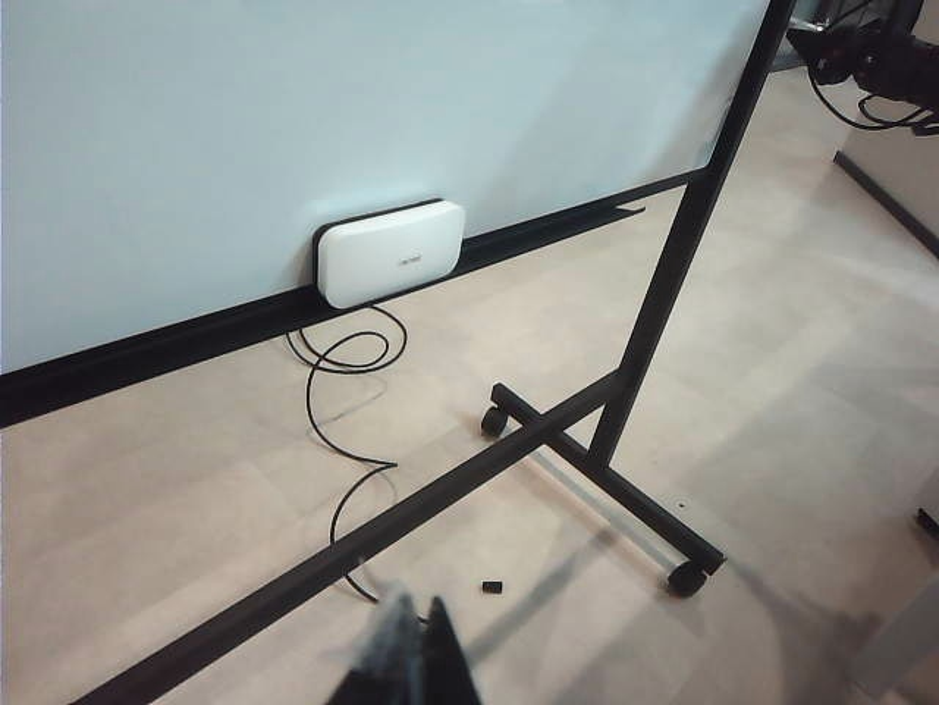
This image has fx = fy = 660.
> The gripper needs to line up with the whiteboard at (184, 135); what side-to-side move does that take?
left 0.157m
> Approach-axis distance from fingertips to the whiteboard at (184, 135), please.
0.312m
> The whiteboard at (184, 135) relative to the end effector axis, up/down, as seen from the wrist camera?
up 0.006m
